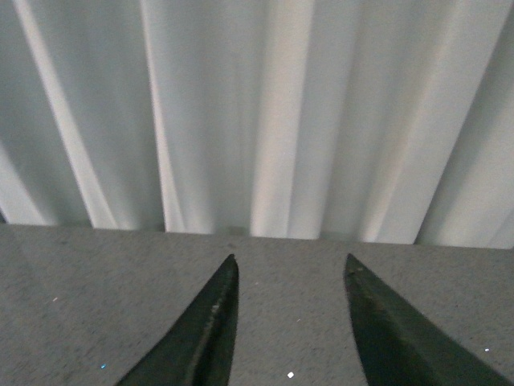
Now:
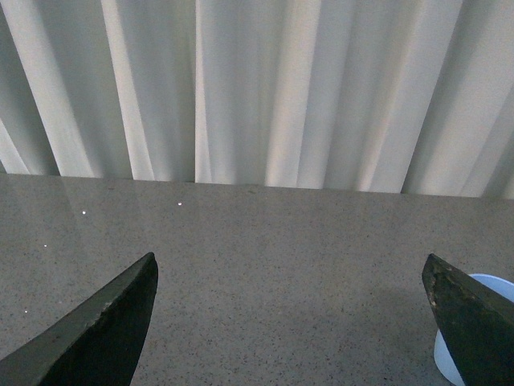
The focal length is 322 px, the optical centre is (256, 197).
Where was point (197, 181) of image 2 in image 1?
[168, 230]
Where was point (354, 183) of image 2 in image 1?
[357, 234]
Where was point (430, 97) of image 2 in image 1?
[456, 137]
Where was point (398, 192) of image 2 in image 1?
[411, 243]
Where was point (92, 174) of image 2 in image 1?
[45, 222]
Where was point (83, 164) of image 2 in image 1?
[31, 212]
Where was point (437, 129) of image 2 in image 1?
[462, 173]
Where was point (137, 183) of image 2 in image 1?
[98, 232]
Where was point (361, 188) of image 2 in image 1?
[365, 239]
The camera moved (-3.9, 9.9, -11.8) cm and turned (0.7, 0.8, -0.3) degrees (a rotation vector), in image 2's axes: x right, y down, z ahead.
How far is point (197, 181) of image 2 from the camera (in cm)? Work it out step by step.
Same point in image 1: (168, 230)
Lens distortion: small
With the camera's turn undone = (168, 230) rotated by (-0.7, -0.8, 0.3) degrees = (163, 234)
Parallax in y = 234 − 181 = 53 px
Pixels from centre = 234 − 197 = 37 px
Depth = (focal length × move down − pixels from centre × move ahead) / parallax = (322 × 9.9 − 37 × (-11.8)) / 53 = (3187.8 − (-436.6)) / 53 = 3624.4 / 53 = 68.4 cm
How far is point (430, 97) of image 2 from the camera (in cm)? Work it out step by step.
Same point in image 1: (456, 137)
Lens distortion: small
With the camera's turn undone = (456, 137) rotated by (-0.7, -0.8, 0.3) degrees = (450, 143)
Parallax in y = 143 − 97 = 46 px
Pixels from centre = 143 − 197 = -54 px
Depth = (focal length × move down − pixels from centre × move ahead) / parallax = (322 × 9.9 − (-54) × (-11.8)) / 46 = (3187.8 − 637.2) / 46 = 2550.6 / 46 = 55.4 cm
